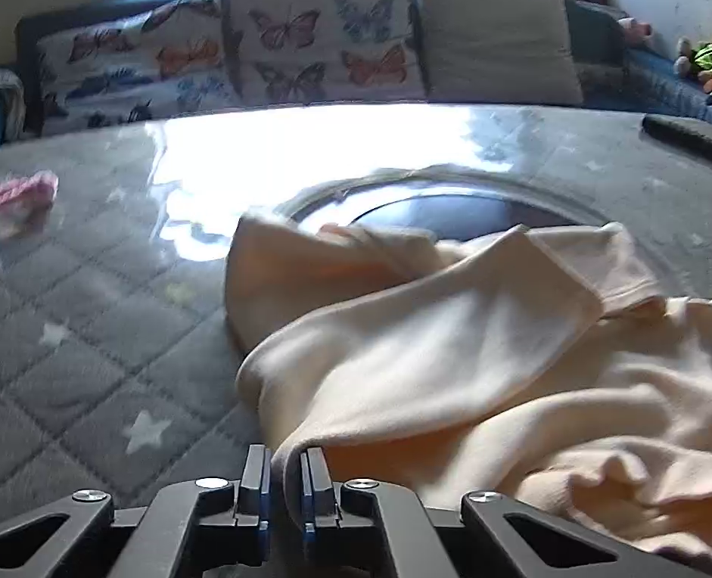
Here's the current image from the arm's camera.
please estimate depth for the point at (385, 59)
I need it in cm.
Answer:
173.5 centimetres
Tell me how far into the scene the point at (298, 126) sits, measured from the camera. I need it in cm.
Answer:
56.8 centimetres
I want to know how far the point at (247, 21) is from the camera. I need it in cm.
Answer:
162.4 centimetres
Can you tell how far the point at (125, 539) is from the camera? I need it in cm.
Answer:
8.3 centimetres
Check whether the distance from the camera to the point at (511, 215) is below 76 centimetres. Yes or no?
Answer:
yes
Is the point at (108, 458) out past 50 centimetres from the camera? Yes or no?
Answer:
no
